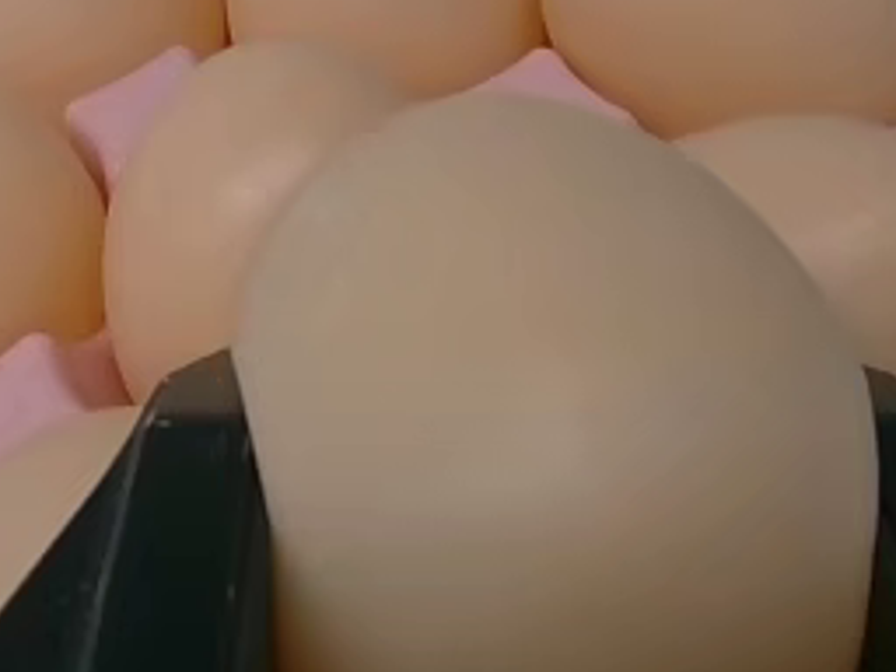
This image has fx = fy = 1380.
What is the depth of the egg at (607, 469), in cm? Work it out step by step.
Physical size ≈ 3.2 cm
Opposite edges: (272, 518), (872, 431)
Apparent size = √((872 - 272)² + (518 - 431)²) = 606 px
Depth = focal length × physical size / apparent size = 1380 × 3.2 / 606 = 7.3 cm
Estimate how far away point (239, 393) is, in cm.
8.3
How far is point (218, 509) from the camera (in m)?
0.07
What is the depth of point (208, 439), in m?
0.08
